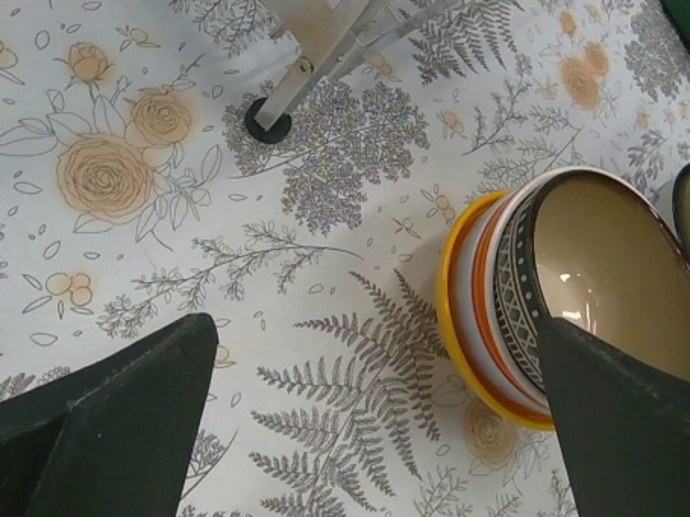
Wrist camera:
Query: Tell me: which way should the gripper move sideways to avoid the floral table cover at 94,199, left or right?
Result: right
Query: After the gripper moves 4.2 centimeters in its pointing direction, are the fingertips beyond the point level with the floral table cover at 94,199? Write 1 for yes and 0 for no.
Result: 0
